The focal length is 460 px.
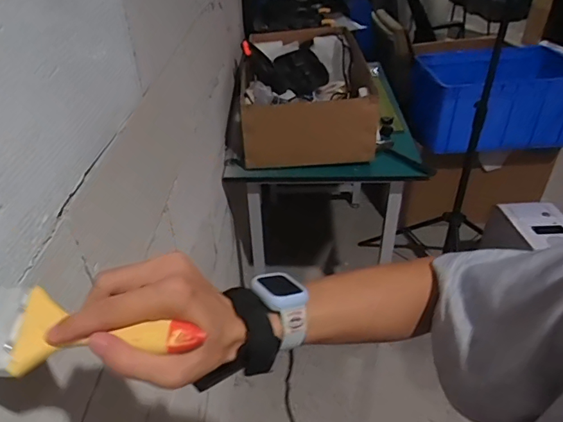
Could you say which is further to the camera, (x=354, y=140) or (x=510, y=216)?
(x=510, y=216)

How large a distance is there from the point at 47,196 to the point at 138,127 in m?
0.584

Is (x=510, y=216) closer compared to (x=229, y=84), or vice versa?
(x=229, y=84)

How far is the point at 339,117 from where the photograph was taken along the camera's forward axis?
126.5cm

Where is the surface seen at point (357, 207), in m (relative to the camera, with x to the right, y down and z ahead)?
(0.390, -0.018, 2.437)

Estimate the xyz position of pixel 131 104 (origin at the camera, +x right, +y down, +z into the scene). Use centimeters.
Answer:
(-20.8, -14.7, 61.8)

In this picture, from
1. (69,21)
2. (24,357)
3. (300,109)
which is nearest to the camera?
(24,357)

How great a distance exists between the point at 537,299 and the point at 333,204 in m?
2.099

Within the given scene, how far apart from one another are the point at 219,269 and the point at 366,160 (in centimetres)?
52.4

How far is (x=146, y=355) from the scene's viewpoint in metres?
0.277

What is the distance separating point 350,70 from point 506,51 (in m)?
0.813

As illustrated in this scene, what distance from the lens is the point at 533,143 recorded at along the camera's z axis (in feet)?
6.418

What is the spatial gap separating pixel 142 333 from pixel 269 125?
1.050 m

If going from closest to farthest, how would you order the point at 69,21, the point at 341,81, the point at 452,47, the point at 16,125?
the point at 16,125 → the point at 69,21 → the point at 341,81 → the point at 452,47

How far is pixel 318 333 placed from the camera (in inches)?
15.01

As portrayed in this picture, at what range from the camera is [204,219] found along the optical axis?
1.145 m

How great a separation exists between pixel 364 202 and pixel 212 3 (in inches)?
57.23

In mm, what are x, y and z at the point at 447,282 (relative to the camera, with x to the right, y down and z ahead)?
(135, 59, 390)

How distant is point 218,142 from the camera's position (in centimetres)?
130.6

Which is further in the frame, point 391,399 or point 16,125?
point 391,399

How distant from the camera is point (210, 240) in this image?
1.159 m

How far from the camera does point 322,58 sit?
1605 mm

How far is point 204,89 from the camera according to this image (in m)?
1.161
